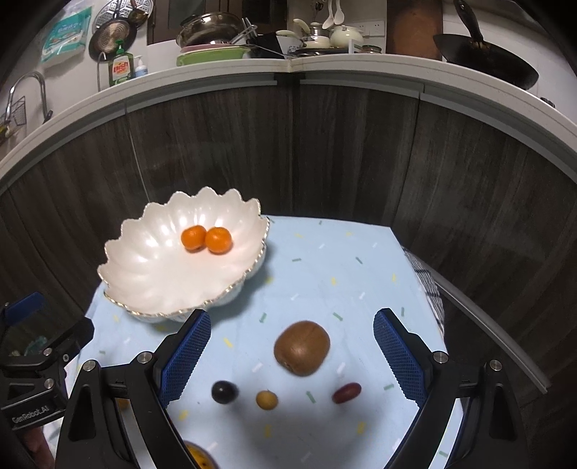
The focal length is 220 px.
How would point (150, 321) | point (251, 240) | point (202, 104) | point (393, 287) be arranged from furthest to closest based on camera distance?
1. point (202, 104)
2. point (251, 240)
3. point (393, 287)
4. point (150, 321)

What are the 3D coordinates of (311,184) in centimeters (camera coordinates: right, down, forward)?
(5.9, -19.0, 63.6)

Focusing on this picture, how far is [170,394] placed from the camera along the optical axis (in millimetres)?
61

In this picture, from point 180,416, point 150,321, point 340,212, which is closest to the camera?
point 180,416

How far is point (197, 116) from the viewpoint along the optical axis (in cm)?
42.7

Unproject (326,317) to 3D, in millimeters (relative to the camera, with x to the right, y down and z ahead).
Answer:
(46, 89, 277)

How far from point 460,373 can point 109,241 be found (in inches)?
17.28

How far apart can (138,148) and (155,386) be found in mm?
527

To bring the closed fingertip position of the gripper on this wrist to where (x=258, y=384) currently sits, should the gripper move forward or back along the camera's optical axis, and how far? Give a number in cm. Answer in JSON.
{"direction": "forward", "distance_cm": 8.3}

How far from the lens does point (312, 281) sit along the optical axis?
323mm

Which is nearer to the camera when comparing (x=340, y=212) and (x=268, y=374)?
(x=268, y=374)

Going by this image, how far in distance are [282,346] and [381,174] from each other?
14.98 inches

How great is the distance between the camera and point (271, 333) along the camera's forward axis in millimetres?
262

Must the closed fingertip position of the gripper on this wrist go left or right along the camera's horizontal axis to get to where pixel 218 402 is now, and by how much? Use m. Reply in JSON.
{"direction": "left", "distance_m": 0.078}

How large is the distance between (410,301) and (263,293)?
213mm

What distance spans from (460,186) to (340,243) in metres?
0.240

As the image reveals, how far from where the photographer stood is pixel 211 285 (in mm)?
309

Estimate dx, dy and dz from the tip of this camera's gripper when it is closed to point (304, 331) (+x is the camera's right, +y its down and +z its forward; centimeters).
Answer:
(1.2, 4.8, 8.8)

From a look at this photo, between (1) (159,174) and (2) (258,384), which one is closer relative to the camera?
(2) (258,384)

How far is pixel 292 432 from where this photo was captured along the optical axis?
169 mm

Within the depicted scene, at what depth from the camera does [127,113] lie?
12.51 inches

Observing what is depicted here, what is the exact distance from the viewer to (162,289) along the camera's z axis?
0.297 metres

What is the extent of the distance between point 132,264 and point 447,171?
0.561 meters

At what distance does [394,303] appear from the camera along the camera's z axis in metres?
0.285

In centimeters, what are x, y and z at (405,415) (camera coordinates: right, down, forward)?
(12.5, 18.3, 16.7)

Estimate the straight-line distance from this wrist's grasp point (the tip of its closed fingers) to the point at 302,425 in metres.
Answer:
0.153

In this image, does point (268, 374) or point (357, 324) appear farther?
point (357, 324)
